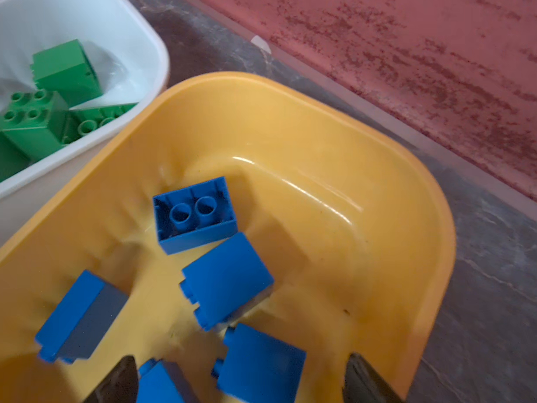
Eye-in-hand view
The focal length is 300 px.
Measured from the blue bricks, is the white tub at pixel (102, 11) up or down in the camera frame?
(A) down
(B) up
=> B
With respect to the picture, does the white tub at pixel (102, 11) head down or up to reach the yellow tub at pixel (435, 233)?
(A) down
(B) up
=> A
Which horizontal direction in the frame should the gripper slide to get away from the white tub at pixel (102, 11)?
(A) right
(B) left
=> A
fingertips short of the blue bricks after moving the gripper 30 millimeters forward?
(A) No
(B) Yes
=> B
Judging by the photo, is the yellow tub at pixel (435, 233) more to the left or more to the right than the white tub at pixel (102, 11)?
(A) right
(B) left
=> A
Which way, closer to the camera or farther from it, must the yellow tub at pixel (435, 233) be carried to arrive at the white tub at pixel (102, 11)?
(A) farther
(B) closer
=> A
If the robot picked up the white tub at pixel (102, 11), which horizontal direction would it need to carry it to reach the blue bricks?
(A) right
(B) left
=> A
